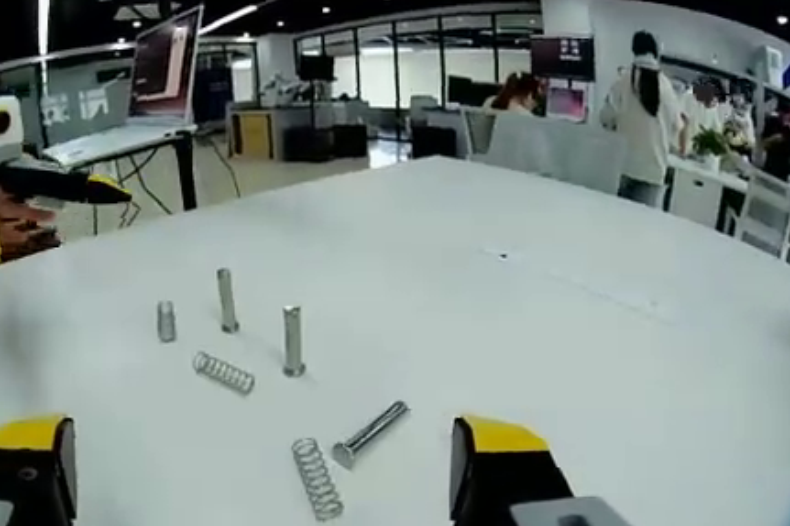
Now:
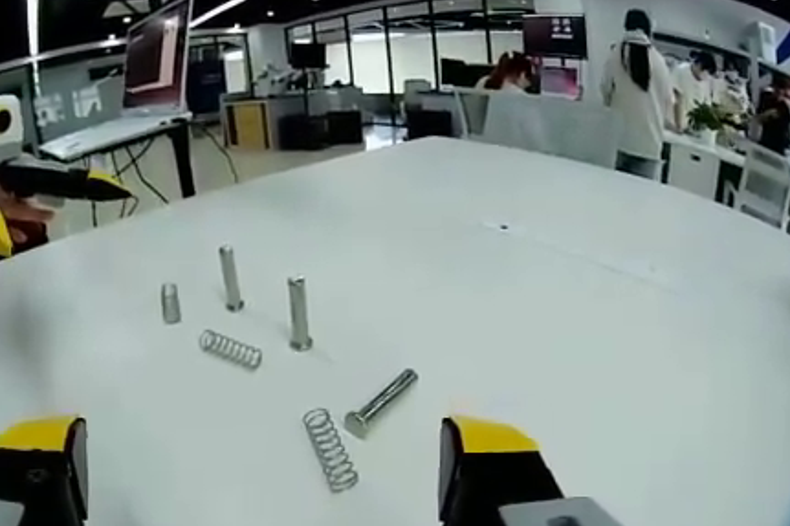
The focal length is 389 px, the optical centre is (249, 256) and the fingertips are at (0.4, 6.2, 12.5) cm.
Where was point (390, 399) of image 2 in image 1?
[379, 430]
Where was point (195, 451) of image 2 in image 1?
[185, 473]
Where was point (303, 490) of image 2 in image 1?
[290, 516]
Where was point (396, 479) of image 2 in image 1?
[383, 508]
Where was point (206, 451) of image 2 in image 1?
[196, 474]
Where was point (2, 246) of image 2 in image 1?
out of view
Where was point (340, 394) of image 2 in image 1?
[329, 423]
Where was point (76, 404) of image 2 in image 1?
[66, 410]
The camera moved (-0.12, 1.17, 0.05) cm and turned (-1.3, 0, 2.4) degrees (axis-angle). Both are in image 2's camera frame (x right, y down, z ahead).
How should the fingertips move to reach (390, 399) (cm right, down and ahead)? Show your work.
Match in image 1: (379, 430)
Lens distortion: too large to triangulate
Depth by eye ~ 21.8 cm
Right of the camera ~ 8.7 cm
Down from the camera ~ 8.8 cm
From the fingertips = (right, down, depth) - fingertips = (8.7, 8.8, 21.8) - (0.4, 6.2, 12.5) = (8.3, 2.6, 9.3) cm
If I closed now, would that point be between the fingertips? no
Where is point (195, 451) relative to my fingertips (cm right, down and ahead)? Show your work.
Match in image 1: (185, 473)
Lens distortion: too large to triangulate
Depth by eye ~ 20.7 cm
Right of the camera ~ -3.2 cm
Down from the camera ~ 11.5 cm
From the fingertips = (right, down, depth) - fingertips = (-3.2, 11.5, 20.7) - (0.4, 6.2, 12.5) = (-3.6, 5.3, 8.2) cm
If I closed now, would that point be between the fingertips? no
